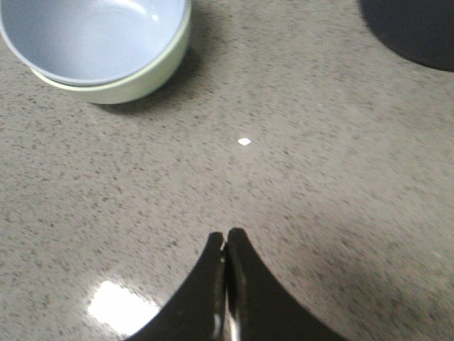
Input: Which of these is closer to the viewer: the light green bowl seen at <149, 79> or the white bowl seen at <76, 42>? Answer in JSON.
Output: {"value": "light green bowl"}
